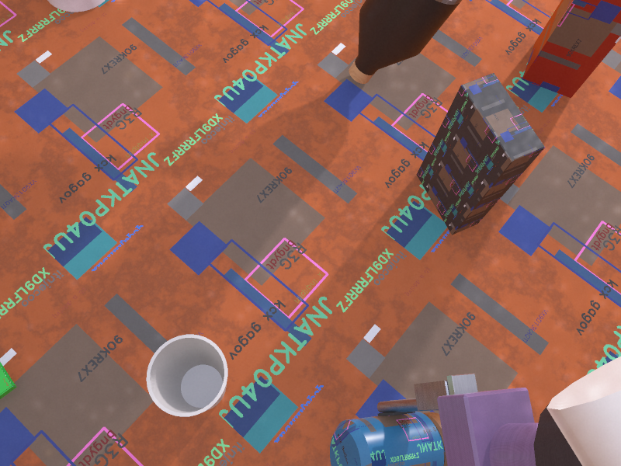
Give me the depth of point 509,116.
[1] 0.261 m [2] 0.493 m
2
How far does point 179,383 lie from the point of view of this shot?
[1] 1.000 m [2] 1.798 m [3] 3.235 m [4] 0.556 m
4
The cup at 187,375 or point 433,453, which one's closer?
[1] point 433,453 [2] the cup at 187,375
1
